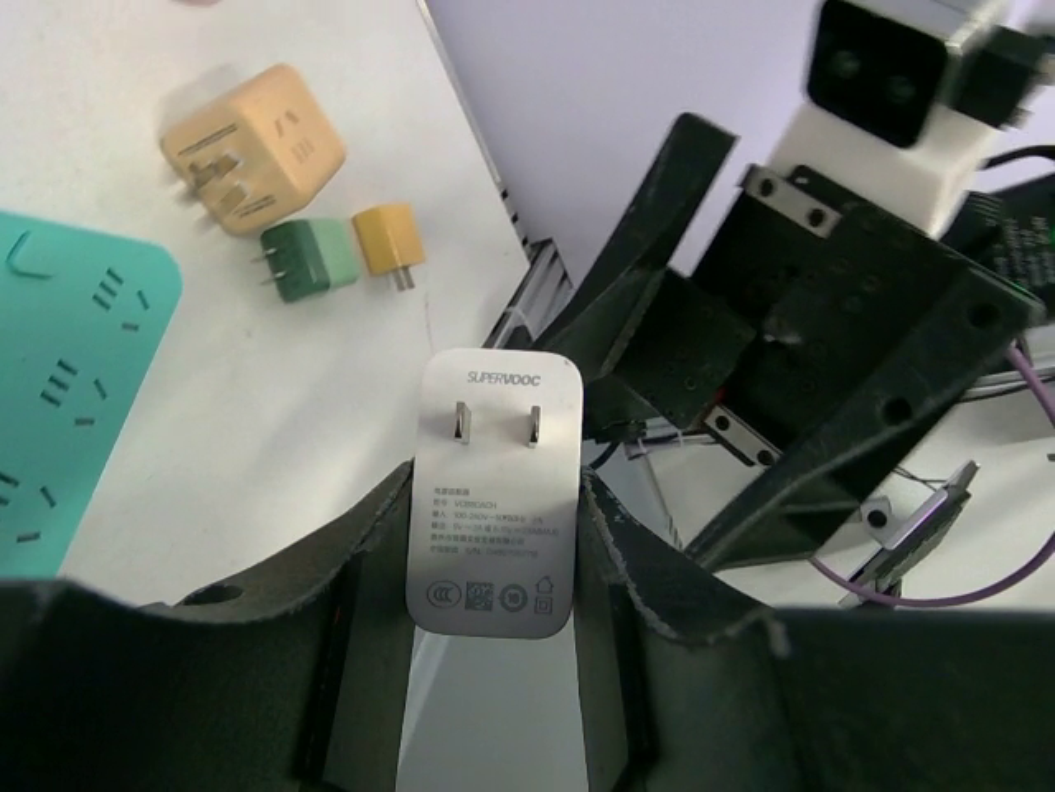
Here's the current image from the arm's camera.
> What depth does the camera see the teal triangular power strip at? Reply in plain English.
From the lens, the teal triangular power strip is about 23 cm away.
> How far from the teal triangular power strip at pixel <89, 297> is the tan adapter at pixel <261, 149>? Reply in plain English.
The teal triangular power strip at pixel <89, 297> lies at a distance from the tan adapter at pixel <261, 149> of about 11 cm.
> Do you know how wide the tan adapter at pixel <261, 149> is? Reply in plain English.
A gripper closing on the tan adapter at pixel <261, 149> needs an opening of about 7 cm.
